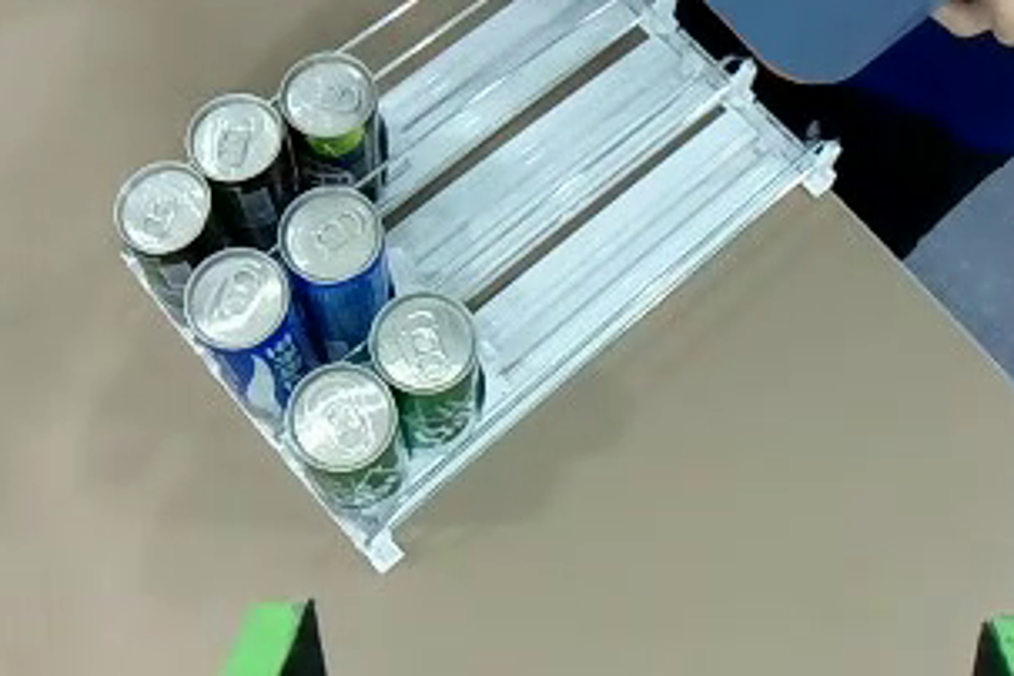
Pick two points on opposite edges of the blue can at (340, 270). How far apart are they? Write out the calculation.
Physical size ~ 4.4 cm
Opposite edges: (297, 285), (382, 256)
Size in the image = sqrt((382 - 297)**2 + (285 - 256)**2) = 90 px
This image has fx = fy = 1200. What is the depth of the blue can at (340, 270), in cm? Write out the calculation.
Distance = focal length * physical size / size in the image = 1200 * 4.4 / 90 = 58.7 cm
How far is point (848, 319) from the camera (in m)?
0.742
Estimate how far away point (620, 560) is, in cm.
67.6
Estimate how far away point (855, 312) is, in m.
0.744
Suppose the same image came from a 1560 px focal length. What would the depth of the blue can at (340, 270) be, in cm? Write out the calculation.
Distance = focal length * physical size / size in the image = 1560 * 4.4 / 90 = 76.3 cm
